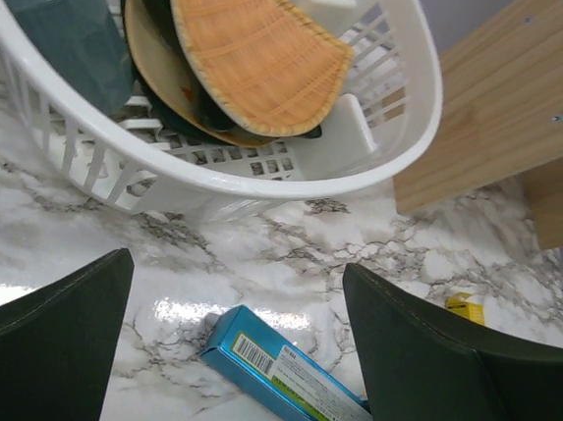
To back away from the tan round dish at pixel (168, 76), should the gripper move toward the left or right side of the image?
A. right
B. left
A

If the arm drove the camera straight at either of the orange woven wedge at pixel (273, 70) or the grey-blue cup at pixel (64, 17) at the same speed, which would leave less time to stop before impact?
A. the grey-blue cup
B. the orange woven wedge
A

An arrow in the image starts at the orange woven wedge at pixel (273, 70) and ends at the grey-blue cup at pixel (64, 17). Ignoring vertical movement, which way does it point, right or left?
A. right
B. left
B

For an arm entering from the right edge of the camera's view, which of the grey-blue cup at pixel (64, 17) or the orange woven wedge at pixel (273, 70) is first in line?
A. the orange woven wedge
B. the grey-blue cup
A

